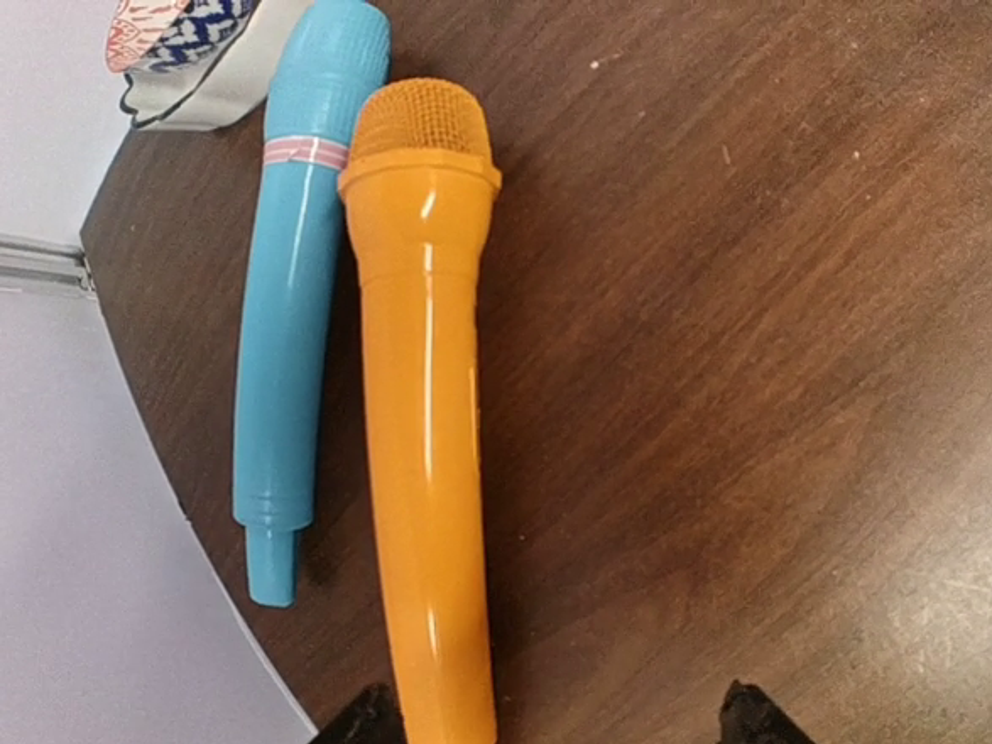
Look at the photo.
In a top-to-bottom list of what's in the photo, would the orange toy microphone @ (418,185) be placed after the blue toy microphone @ (335,60)?
Yes.

If the screen darkens row by row starting at the bottom, which of the orange toy microphone @ (418,185) or the blue toy microphone @ (335,60) goes dark first?
The orange toy microphone.

To move the blue toy microphone @ (335,60) toward the middle of the image, do I slide it left or right?
Right.

Bucketing x into two bins where bin 0 is the right half, which does the blue toy microphone @ (335,60) fall in, column 0 or column 1?
Column 1.

